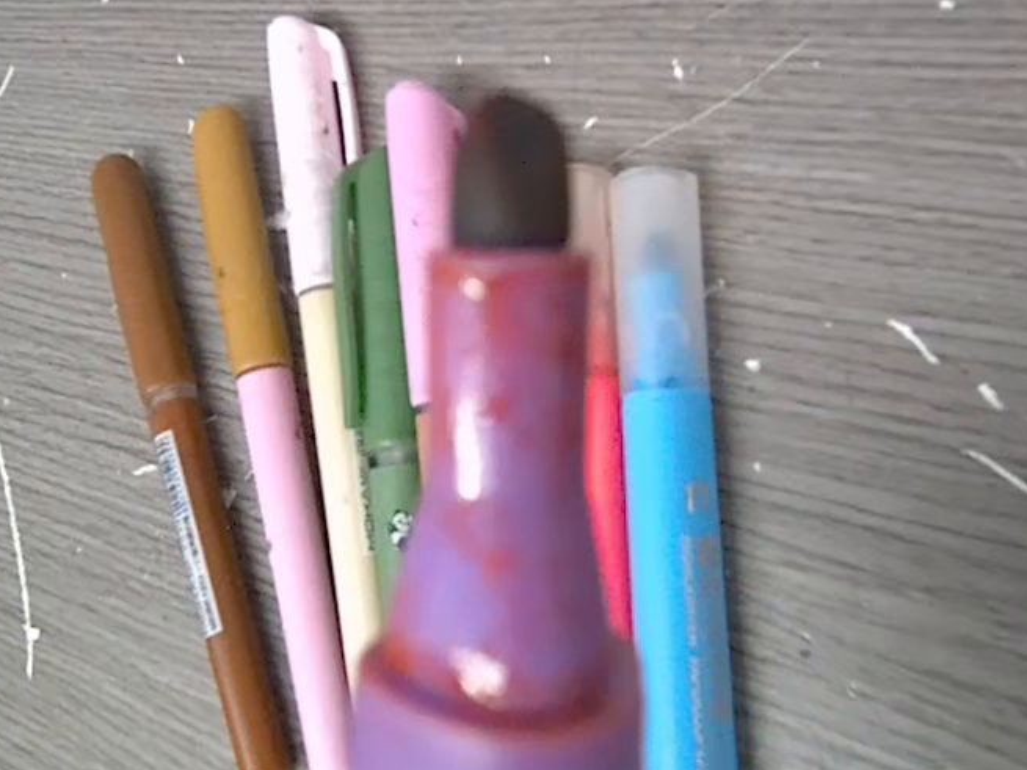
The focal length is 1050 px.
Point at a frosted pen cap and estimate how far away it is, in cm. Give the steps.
Pixel: (657, 209)
Endpoints: (652, 169), (665, 386)
Apparent size = sqrt((665 - 652)^2 + (386 - 169)^2) = 217 px
Actual size ≈ 3.4 cm
Distance from the camera = focal length * actual size / apparent size = 1050 * 3.4 / 217 = 16.5 cm
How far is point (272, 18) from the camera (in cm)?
24.2
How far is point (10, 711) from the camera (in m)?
0.263
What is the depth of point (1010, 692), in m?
0.152
